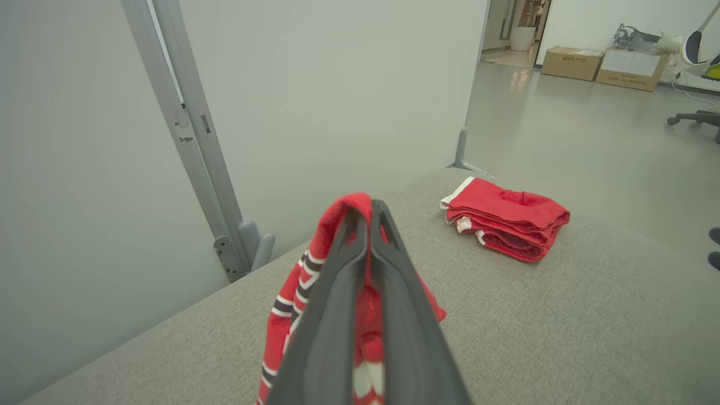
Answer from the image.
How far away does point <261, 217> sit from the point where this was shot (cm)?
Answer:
68.7 centimetres
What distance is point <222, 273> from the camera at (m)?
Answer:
0.658 metres
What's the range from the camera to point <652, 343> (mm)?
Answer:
267 millimetres
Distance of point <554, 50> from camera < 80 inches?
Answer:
nope
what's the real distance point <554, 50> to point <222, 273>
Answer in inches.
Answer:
182.7 inches
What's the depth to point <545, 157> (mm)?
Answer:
1842 millimetres
